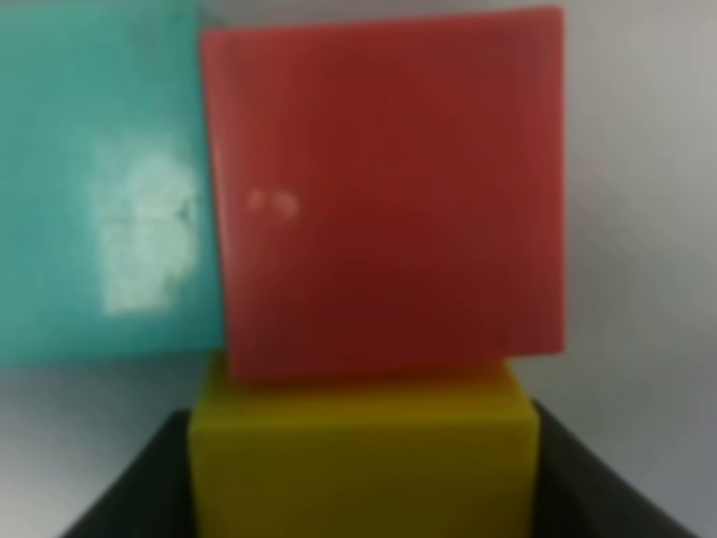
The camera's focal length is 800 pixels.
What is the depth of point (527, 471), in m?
0.098
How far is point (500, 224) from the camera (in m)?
0.092
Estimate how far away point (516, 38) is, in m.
0.089
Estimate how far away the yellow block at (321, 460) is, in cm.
9.7
